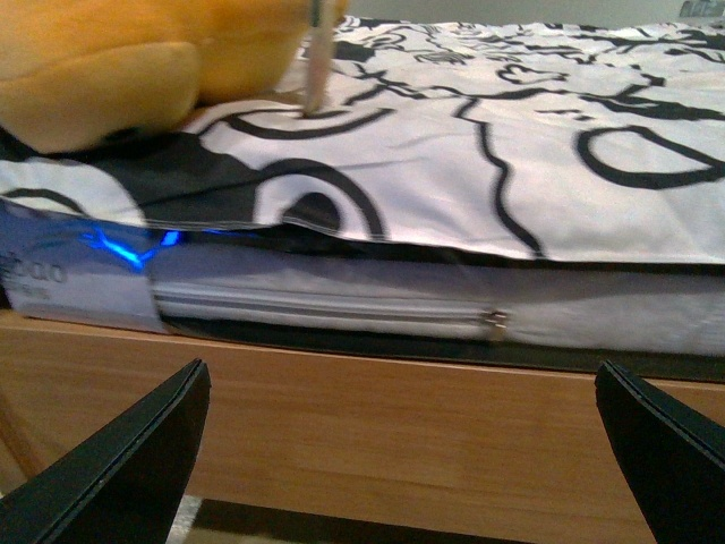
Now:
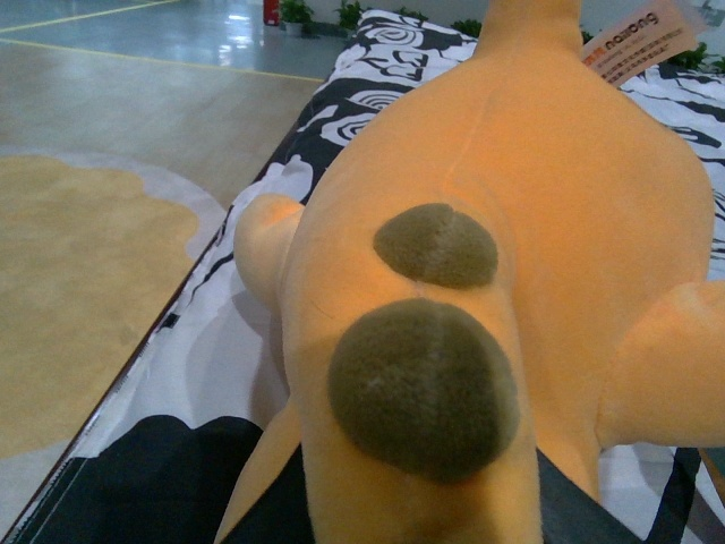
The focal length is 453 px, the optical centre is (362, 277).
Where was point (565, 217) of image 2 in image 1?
out of view
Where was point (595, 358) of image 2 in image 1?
out of view
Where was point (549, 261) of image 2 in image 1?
out of view
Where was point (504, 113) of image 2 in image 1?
out of view
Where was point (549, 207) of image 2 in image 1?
out of view
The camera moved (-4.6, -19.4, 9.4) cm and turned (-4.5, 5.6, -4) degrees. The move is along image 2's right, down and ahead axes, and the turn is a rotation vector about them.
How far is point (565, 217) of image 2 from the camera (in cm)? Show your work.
Same point in image 1: out of view, so can't triangulate
Depth ≈ 10.6 cm
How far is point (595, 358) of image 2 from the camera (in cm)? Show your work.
Same point in image 1: out of view, so can't triangulate
Depth ≈ 10.8 cm
